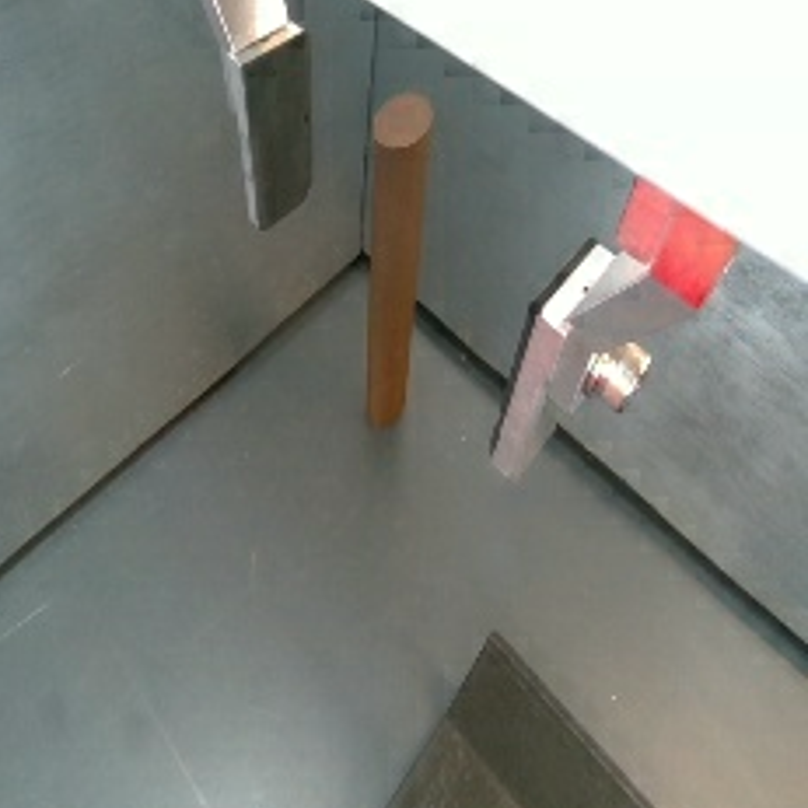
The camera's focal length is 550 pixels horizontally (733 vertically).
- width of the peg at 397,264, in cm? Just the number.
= 2.4
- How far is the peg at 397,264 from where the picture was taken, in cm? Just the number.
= 26.4
